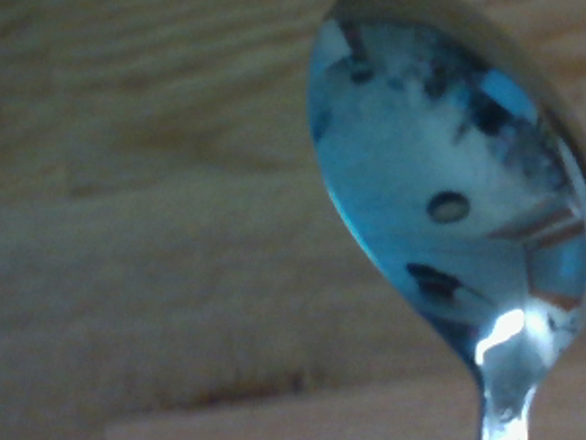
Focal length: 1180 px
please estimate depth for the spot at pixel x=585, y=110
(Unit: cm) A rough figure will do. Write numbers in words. Twenty-three centimetres.
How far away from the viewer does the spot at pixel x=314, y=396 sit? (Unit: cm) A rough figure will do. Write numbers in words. Twenty-three centimetres.
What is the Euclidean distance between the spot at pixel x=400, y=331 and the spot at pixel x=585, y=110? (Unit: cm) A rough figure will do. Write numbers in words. Six centimetres.
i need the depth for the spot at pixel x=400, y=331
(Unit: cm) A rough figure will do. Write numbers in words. Twenty-three centimetres.
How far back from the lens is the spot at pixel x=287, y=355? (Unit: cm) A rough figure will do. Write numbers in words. Twenty-three centimetres.
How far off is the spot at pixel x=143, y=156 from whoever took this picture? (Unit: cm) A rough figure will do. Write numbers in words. Twenty-three centimetres.
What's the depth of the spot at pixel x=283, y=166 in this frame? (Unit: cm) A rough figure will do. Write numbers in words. Twenty-three centimetres.
